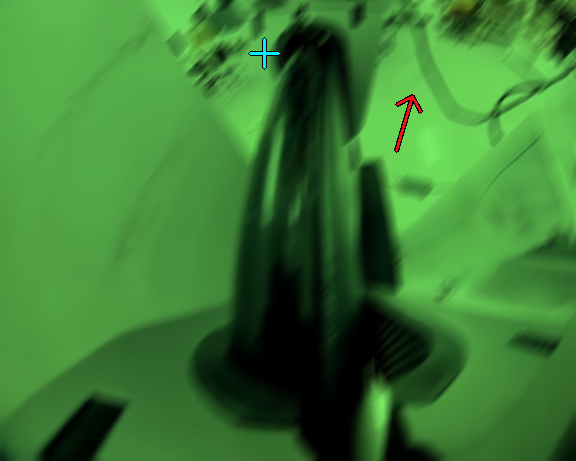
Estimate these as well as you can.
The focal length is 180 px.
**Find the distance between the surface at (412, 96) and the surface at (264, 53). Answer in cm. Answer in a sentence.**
The surface at (412, 96) and the surface at (264, 53) are 185.6 cm apart.

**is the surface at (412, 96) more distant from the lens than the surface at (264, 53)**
yes

